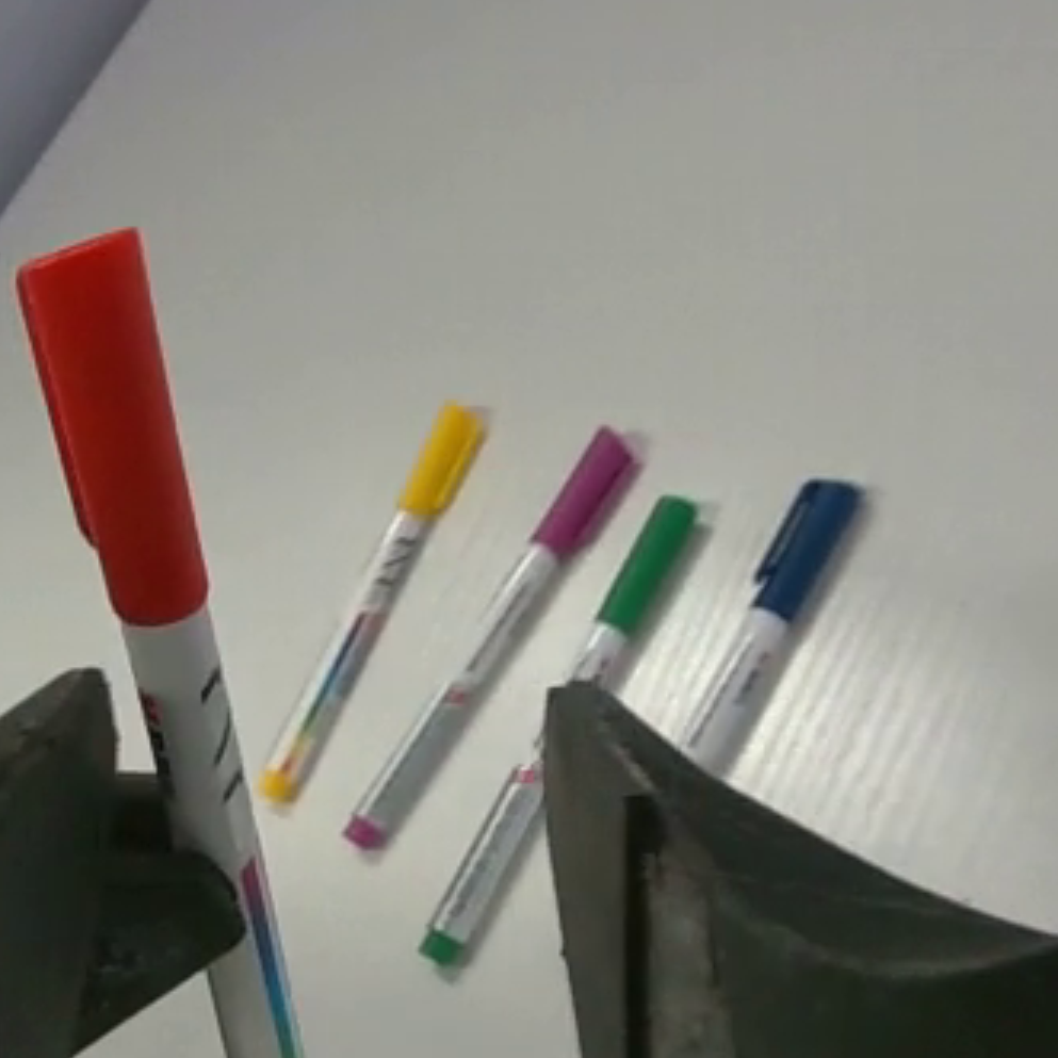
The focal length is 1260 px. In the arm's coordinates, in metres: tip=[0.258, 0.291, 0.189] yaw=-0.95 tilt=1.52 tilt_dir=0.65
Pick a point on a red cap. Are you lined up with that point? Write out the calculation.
Red cap: pixel (87, 311)
Spot straight below the gripper: (353, 692)
Offset right in the image ≈ 0.006 m, after correcting for the viewing angle (in raw pixels, the point is left of the landing spot)
Offset up in the image ≈ 0.014 m
Image right, in the arm's axes = (cos(yaw), sin(yaw)) = (cos(-0.95), sin(-0.95)) = (0.582, -0.813)
Image up, in the arm's axes = (-sin(yaw), cos(yaw)) = (0.813, 0.582)
Move = offset right × image right + offset up × image up = 0.006 × (0.582, -0.813) + 0.014 × (0.813, 0.582) = (0.015, 0.003) m
New position = tip + move = (0.258, 0.291) + (0.015, 0.003) = (0.273, 0.294) m
Distance to move = √(0.015² + 0.003²) = 0.015 m
Lined up (within 0.02 m)? 0.015 < 0.02, so yes
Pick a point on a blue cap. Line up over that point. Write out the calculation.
Blue cap: pixel (826, 503)
Spot straight below the gripper: (353, 692)
Offset right in the image ≈ 0.032 m
Offset up in the image ≈ 0.125 m
Image right, in the arm's axes = (cos(yaw), sin(yaw)) = (cos(-0.95), sin(-0.95)) = (0.582, -0.813)
Image up, in the arm's axes = (-sin(yaw), cos(yaw)) = (0.813, 0.582)
Move = offset right × image right + offset up × image up = 0.032 × (0.582, -0.813) + 0.125 × (0.813, 0.582) = (0.120, 0.047) m
New position = tip + move = (0.258, 0.291) + (0.120, 0.047) = (0.378, 0.338) m
Distance to move = √(0.120² + 0.047²) = 0.129 m
Lined up already (within 0.02 m)? 0.129 ≥ 0.02, so no
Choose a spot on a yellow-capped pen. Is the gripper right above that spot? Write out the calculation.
Yellow-capped pen: pixel (458, 429)
Spot straight below the gripper: (353, 692)
Offset right in the image ≈ -0.072 m, after correcting for the viewing angle (in raw pixels, the point is right of the landing spot)
Offset up in the image ≈ 0.198 m
Image right, in the arm's axes = (cos(yaw), sin(yaw)) = (cos(-0.95), sin(-0.95)) = (0.582, -0.813)
Image up, in the arm's axes = (-sin(yaw), cos(yaw)) = (0.813, 0.582)
Move = offset right × image right + offset up × image up = -0.072 × (0.582, -0.813) + 0.198 × (0.813, 0.582) = (0.119, 0.174) m
New position = tip + move = (0.258, 0.291) + (0.119, 0.174) = (0.377, 0.465) m
Distance to move = √(0.119² + 0.174²) = 0.211 m
Lined up (within 0.02 m)? 0.211 ≥ 0.02, so no
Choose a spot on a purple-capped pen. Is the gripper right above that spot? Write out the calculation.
Purple-capped pen: pixel (605, 461)
Spot straight below the gripper: (353, 692)
Offset right in the image ≈ -0.024 m, after correcting for the viewing angle (in raw pixels, the point is right of the landing spot)
Offset up in the image ≈ 0.164 m
Image right, in the arm's axes = (cos(yaw), sin(yaw)) = (cos(-0.95), sin(-0.95)) = (0.582, -0.813)
Image up, in the arm's axes = (-sin(yaw), cos(yaw)) = (0.813, 0.582)
Move = offset right × image right + offset up × image up = -0.024 × (0.582, -0.813) + 0.164 × (0.813, 0.582) = (0.119, 0.115) m
New position = tip + move = (0.258, 0.291) + (0.119, 0.115) = (0.377, 0.406) m
Distance to move = √(0.119² + 0.115²) = 0.165 m
Lined up (within 0.02 m)? 0.165 ≥ 0.02, so no
